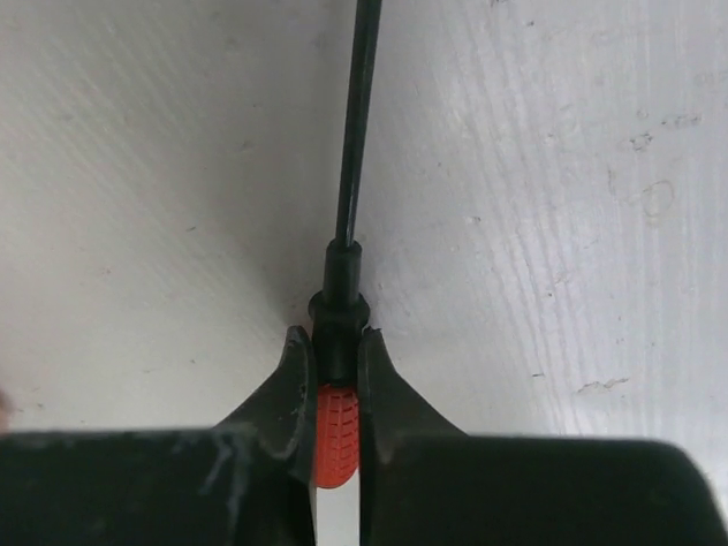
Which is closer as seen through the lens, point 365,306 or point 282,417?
point 282,417

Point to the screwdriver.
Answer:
(339, 434)

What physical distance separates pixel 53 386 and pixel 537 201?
0.569 feet

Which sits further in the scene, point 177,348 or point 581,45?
point 177,348

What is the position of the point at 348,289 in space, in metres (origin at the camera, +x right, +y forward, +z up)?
(-0.004, 0.134, -0.004)

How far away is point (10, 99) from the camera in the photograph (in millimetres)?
110

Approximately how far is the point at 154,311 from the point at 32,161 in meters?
0.054

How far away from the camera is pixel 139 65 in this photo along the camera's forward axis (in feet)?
0.348

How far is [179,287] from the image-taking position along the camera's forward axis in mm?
146

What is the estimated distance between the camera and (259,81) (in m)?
0.109

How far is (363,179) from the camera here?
0.406 ft

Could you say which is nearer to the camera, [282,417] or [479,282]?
[282,417]

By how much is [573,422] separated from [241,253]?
0.462 ft

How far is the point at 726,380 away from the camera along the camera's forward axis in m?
0.178

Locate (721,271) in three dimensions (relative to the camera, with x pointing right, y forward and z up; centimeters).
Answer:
(10.3, 14.5, 0.0)

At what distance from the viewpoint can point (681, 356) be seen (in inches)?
6.64

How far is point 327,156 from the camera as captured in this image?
0.120 m

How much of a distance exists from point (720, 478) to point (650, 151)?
182 mm
